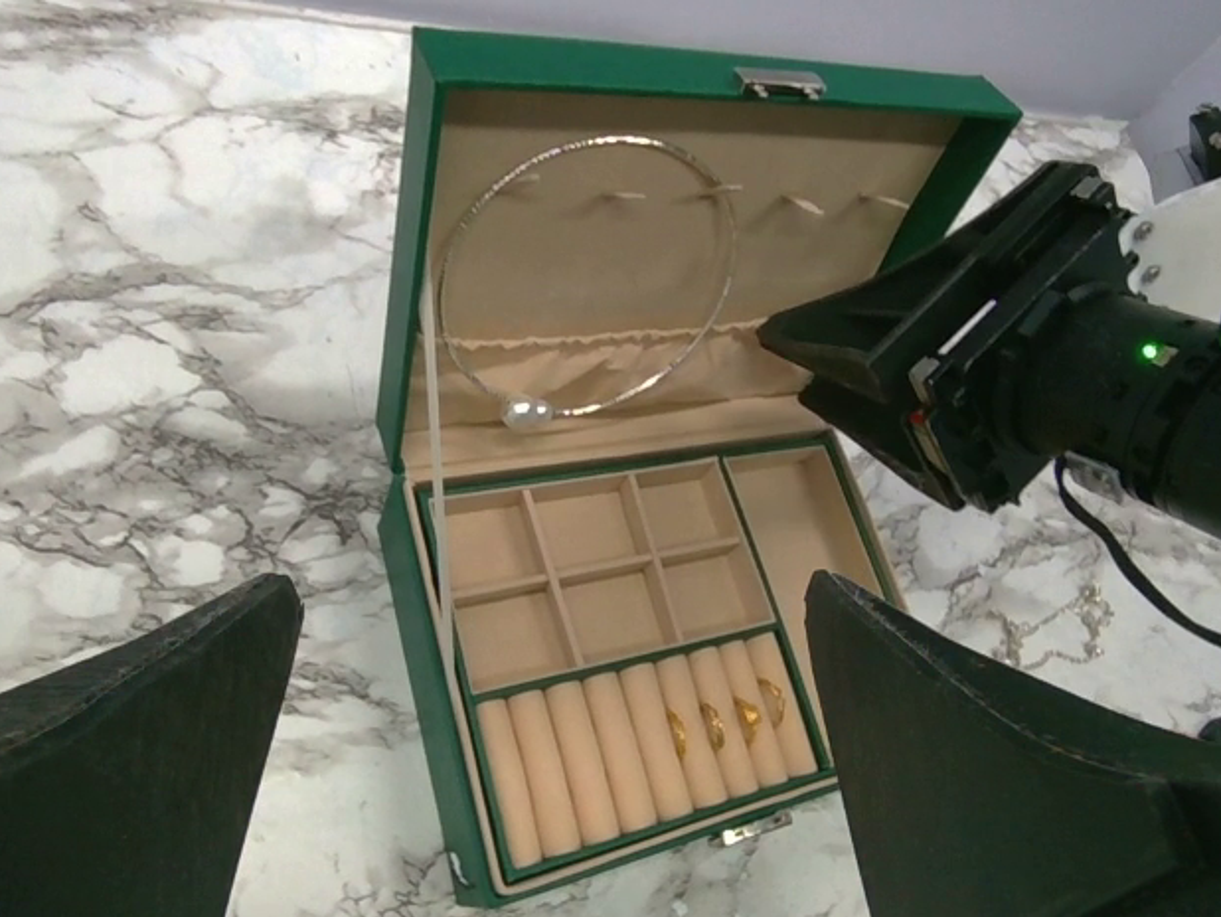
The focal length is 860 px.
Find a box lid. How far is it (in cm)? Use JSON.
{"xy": [585, 265], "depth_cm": 32.9}
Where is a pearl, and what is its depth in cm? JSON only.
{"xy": [528, 414], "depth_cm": 36.7}
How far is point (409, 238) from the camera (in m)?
0.279
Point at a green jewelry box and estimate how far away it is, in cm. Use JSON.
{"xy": [637, 524], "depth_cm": 39.4}
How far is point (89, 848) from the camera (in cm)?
8.5
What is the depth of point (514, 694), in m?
0.338
